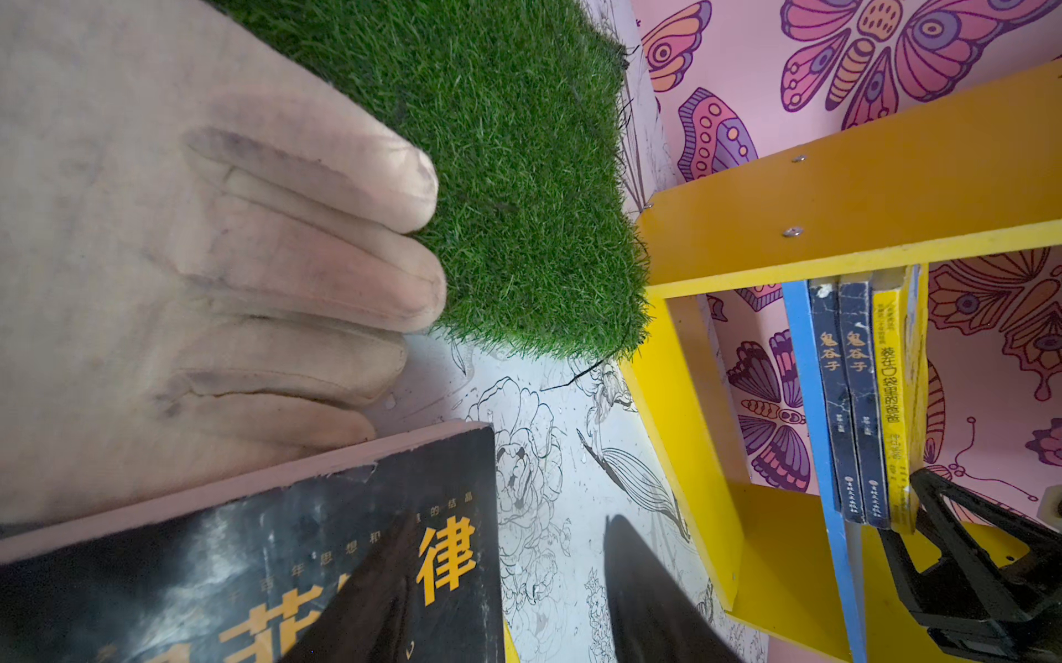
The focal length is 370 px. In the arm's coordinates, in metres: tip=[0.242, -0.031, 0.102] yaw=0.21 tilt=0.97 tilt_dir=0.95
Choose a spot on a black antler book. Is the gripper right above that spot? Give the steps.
Black antler book: pixel (288, 546)
Where the gripper would land: (386, 491)
Gap right in the image ~ -0.030 m
Gap up in the image ~ -0.010 m
Image right, in the arm's axes = (cos(yaw), sin(yaw)) = (cos(0.21), sin(0.21)) = (0.978, 0.208)
Image up, in the arm's axes = (-sin(yaw), cos(yaw)) = (-0.208, 0.978)
Move = gap right * image right + gap up * image up = -0.030 * (0.978, 0.208) + (-0.010) * (-0.208, 0.978) = (-0.027, -0.016) m
Target = tip + move = (0.242, -0.031) + (-0.027, -0.016) = (0.215, -0.047) m
Length of the move = sqrt((-0.027)**2 + (-0.016)**2) = 0.031 m
Lined up (within 0.02 m)? 0.031 >= 0.02, so no
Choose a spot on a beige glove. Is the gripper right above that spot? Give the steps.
Beige glove: pixel (172, 258)
Where the gripper would land: (386, 491)
Gap right in the image ~ -0.061 m
Gap up in the image ~ 0.068 m
Image right, in the arm's axes = (cos(yaw), sin(yaw)) = (cos(0.21), sin(0.21)) = (0.978, 0.208)
Image up, in the arm's axes = (-sin(yaw), cos(yaw)) = (-0.208, 0.978)
Move = gap right * image right + gap up * image up = -0.061 * (0.978, 0.208) + 0.068 * (-0.208, 0.978) = (-0.074, 0.054) m
Target = tip + move = (0.242, -0.031) + (-0.074, 0.054) = (0.168, 0.023) m
Length of the move = sqrt((-0.074)**2 + 0.054**2) = 0.092 m
Lined up (within 0.02 m)? 0.092 >= 0.02, so no
